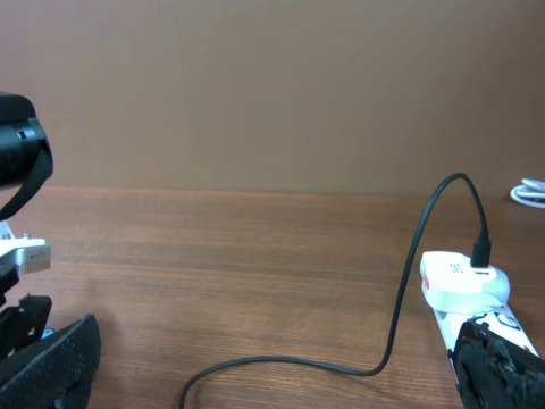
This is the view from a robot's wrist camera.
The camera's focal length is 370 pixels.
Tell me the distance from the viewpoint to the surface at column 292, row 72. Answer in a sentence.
The camera depth at the surface at column 292, row 72 is 558 mm.
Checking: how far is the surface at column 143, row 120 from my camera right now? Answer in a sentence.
Along the camera's viewing axis, the surface at column 143, row 120 is 620 mm out.
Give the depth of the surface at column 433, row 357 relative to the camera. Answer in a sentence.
Measured from the camera, the surface at column 433, row 357 is 317 mm away.
